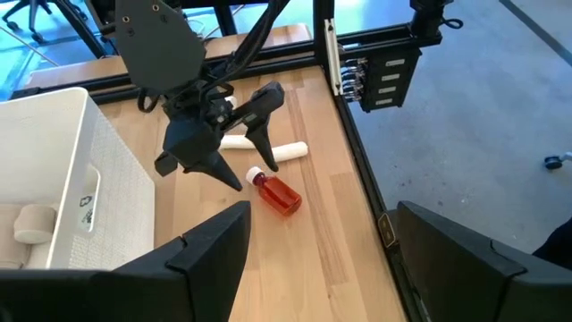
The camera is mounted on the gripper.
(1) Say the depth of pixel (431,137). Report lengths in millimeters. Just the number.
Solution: 1531
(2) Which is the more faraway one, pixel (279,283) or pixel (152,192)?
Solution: pixel (152,192)
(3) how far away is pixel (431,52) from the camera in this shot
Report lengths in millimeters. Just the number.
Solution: 1910
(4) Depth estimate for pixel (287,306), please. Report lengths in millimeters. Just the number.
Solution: 415
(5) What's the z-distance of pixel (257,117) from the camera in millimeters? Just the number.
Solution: 336
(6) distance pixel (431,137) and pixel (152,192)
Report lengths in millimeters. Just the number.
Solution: 1439
